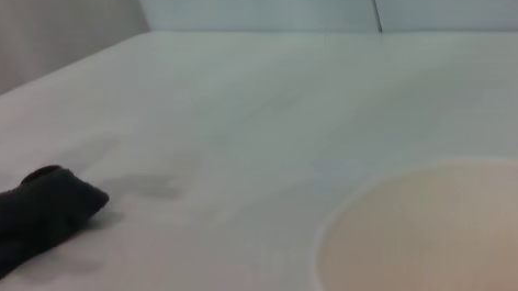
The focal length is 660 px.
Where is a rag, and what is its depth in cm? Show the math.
Location: (21, 221)
Opposite edges: (4, 192), (41, 253)
Size in pixels = √((41 − 4)² + (253 − 192)²) = 71 px
Real size ≈ 4.1 cm
Distance from the camera = focal length × real size / size in pixels = 660 × 4.1 / 71 = 38.1 cm
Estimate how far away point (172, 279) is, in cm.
32.1
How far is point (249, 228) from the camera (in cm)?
34.8
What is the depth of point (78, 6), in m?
1.328
